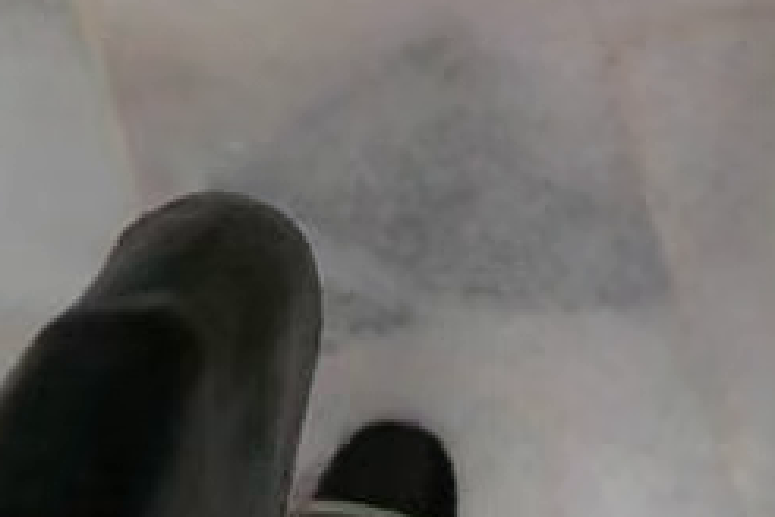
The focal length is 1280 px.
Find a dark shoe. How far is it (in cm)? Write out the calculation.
Location: (395, 468)
Edge pixels: (339, 453), (455, 494)
Size in the image = √((455 − 339)² + (494 − 453)²) = 123 px
Physical size ≈ 5.9 cm
Depth = focal length × physical size ÷ size in the image = 1280 × 5.9 ÷ 123 = 61.4 cm
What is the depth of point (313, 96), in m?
0.65
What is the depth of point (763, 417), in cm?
65.6
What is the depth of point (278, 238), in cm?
9.9
